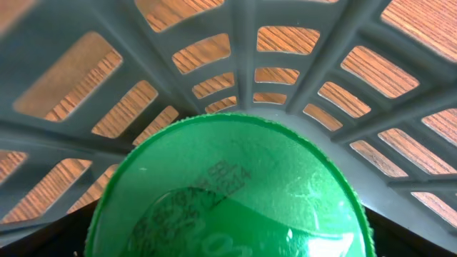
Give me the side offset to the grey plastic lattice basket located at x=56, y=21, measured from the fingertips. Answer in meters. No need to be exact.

0.03 meters to the left

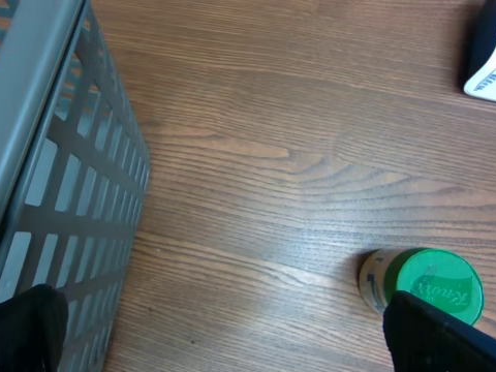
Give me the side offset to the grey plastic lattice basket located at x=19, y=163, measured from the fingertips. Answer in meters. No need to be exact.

0.05 meters to the left

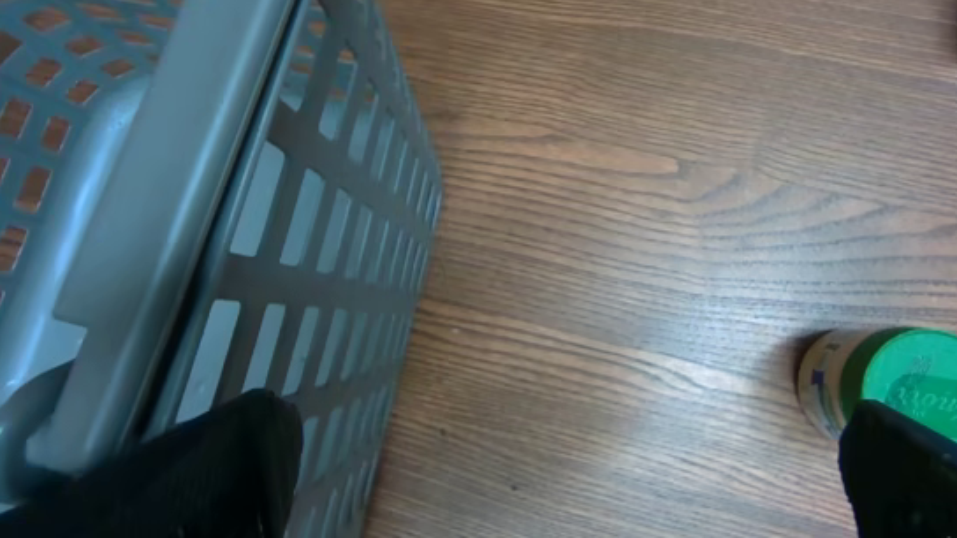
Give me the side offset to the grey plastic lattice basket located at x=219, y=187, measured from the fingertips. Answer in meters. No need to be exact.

0.05 meters to the left

